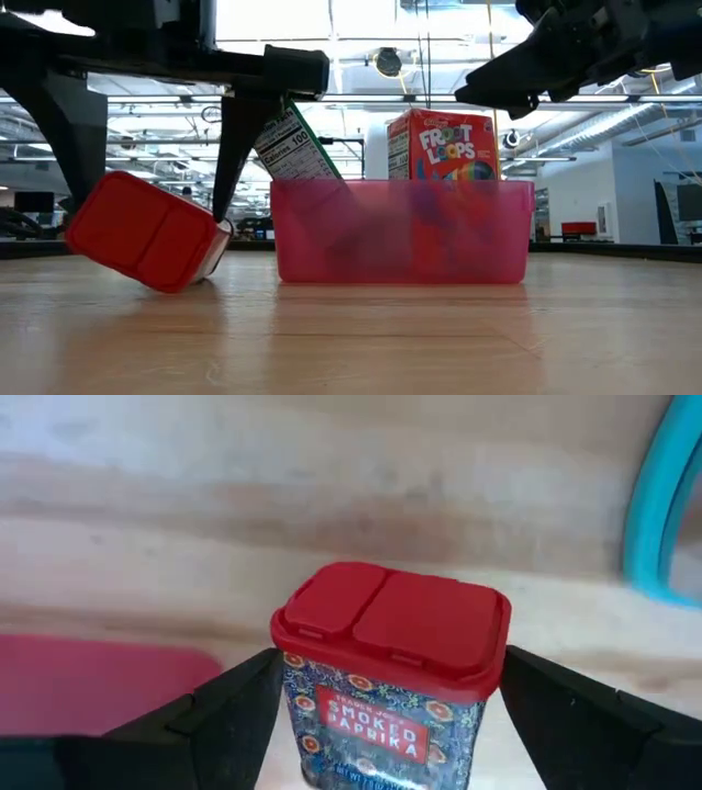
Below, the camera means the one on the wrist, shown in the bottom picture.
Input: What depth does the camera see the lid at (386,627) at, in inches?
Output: 3.8 inches
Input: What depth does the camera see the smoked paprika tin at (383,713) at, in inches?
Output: 3.9 inches
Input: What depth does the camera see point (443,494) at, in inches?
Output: 4.7 inches
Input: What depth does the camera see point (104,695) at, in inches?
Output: 6.4 inches
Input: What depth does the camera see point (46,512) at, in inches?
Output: 4.6 inches
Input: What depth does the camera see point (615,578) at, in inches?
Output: 5.5 inches
